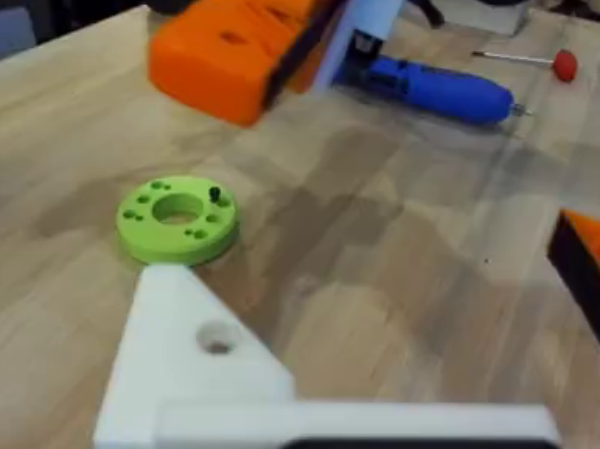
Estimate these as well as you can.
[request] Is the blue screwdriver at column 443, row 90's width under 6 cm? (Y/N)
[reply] Y.
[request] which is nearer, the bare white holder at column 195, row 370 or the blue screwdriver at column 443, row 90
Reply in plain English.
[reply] Looking at the bare white holder at column 195, row 370 and the blue screwdriver at column 443, row 90, what sits nearer the lens is the bare white holder.
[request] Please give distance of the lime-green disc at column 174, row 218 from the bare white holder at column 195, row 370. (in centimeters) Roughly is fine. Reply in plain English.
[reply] The distance separating the lime-green disc at column 174, row 218 and the bare white holder at column 195, row 370 is roughly 32 cm.
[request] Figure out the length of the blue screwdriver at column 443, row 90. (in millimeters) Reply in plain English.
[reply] The overall length of the blue screwdriver at column 443, row 90 works out to 158 mm.
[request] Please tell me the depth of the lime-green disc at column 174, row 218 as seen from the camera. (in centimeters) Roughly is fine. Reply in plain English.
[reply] The camera sees the lime-green disc at column 174, row 218 at a depth of 44 cm.
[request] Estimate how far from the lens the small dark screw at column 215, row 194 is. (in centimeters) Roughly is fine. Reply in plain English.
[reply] Along the camera's viewing axis, the small dark screw at column 215, row 194 is 42 cm out.
